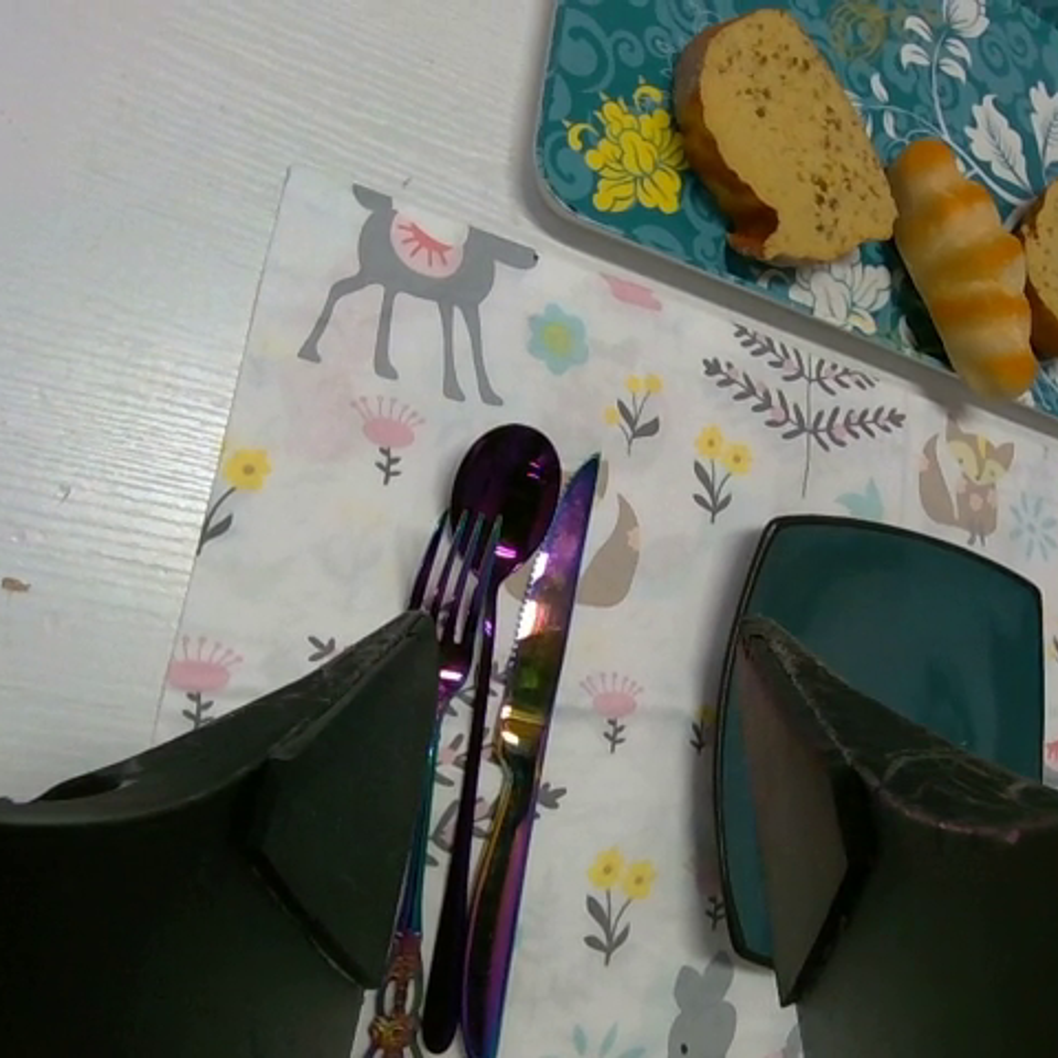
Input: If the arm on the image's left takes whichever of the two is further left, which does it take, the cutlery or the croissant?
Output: The cutlery.
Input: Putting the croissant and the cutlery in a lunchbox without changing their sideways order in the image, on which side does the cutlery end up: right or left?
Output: Left.
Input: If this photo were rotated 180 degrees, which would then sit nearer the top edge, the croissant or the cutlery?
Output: The cutlery.
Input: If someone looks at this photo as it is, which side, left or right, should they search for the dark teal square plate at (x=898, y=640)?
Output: Right.
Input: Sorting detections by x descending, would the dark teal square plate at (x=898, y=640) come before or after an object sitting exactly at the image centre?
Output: Before.
